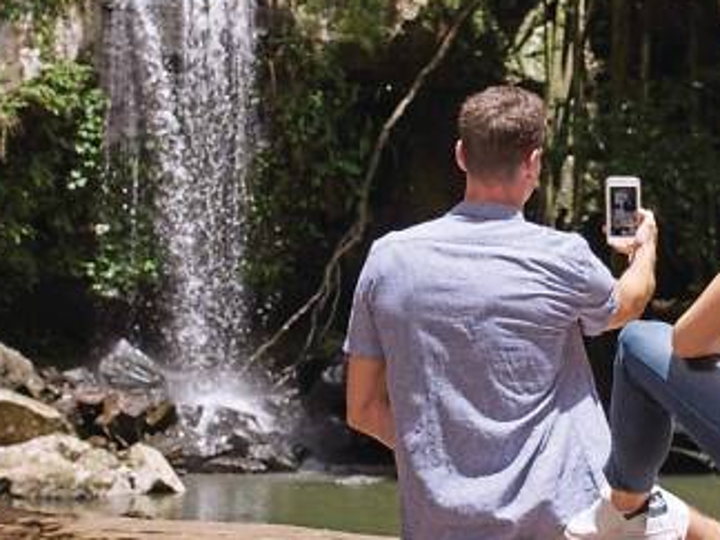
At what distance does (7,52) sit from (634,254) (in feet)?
41.6

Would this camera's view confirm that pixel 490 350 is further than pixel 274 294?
No

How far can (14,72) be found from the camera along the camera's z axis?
15124 mm

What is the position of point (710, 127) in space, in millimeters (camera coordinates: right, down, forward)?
(3903, -1584, 17042)

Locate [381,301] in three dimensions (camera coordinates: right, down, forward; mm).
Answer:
(46, 66, 3348)

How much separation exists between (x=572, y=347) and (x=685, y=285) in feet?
43.3

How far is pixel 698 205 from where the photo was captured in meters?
15.6

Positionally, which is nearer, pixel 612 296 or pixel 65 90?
pixel 612 296

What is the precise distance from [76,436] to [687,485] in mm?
4781

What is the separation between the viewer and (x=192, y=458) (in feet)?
43.1

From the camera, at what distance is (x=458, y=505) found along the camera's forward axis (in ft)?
10.9

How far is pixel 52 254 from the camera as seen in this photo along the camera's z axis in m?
16.4

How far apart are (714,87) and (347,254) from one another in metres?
4.60

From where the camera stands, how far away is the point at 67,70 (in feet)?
50.4

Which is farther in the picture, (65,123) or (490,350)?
(65,123)

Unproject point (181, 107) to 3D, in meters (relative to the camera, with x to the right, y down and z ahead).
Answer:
(-1.85, -1.69, 16.36)

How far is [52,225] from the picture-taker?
1628 centimetres

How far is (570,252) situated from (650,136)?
492 inches

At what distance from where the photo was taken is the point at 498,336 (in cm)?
330

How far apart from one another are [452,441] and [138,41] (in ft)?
43.9

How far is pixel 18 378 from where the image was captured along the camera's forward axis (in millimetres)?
13271
